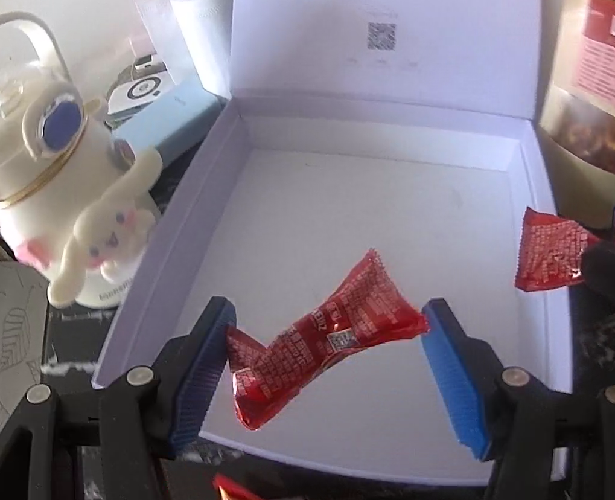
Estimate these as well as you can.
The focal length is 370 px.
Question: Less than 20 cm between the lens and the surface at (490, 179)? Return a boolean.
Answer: False

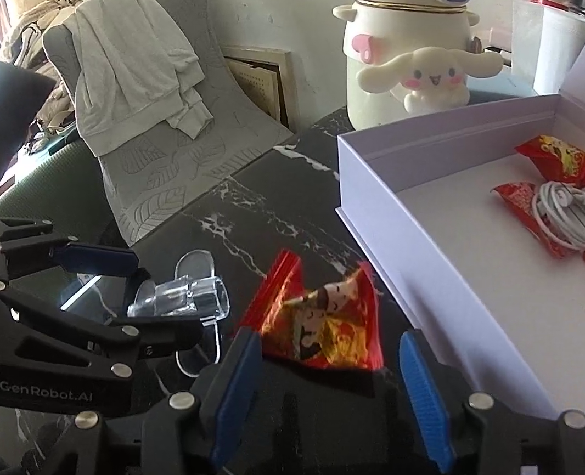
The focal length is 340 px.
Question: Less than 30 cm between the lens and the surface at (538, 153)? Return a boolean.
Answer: True

